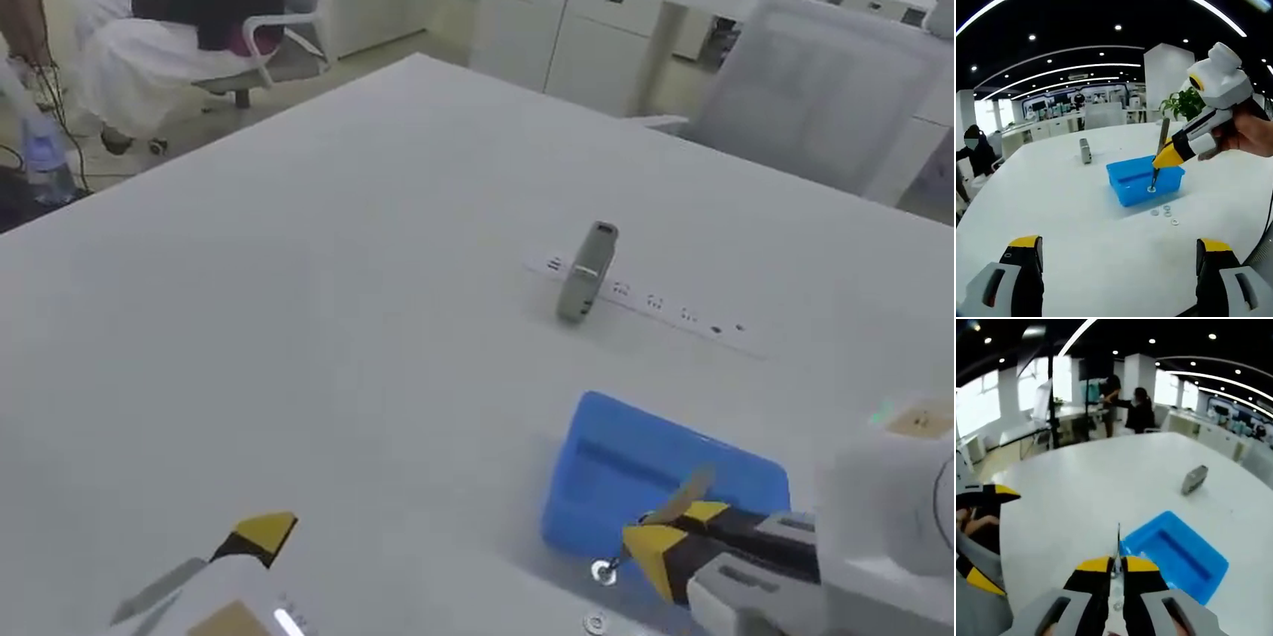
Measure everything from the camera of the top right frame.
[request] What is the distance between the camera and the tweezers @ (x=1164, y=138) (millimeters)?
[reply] 197
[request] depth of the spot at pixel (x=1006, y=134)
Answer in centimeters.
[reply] 242.0
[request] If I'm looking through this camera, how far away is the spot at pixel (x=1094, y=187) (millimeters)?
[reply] 364
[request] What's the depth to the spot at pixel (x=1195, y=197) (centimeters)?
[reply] 28.5
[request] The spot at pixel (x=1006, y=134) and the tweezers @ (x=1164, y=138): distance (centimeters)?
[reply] 339.4
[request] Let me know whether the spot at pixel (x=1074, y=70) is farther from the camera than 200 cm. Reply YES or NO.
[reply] YES
